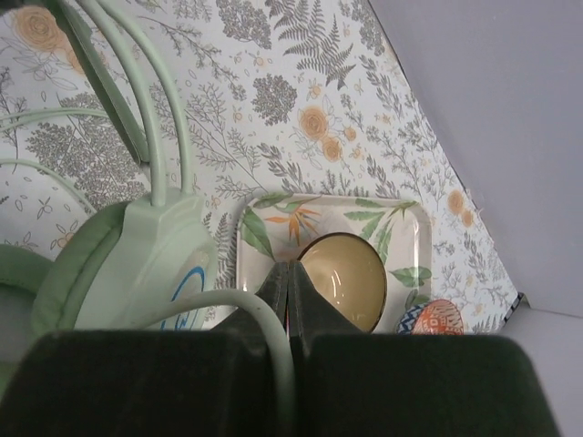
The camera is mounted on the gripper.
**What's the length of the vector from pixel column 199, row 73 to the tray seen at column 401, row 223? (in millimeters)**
335 mm

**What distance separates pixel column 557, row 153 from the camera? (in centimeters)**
Close to 47.4 cm.

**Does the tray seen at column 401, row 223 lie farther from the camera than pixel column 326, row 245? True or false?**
true

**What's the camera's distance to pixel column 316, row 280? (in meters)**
I'd say 0.436 m.

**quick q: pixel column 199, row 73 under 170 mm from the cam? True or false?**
false

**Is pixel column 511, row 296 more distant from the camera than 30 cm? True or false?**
true

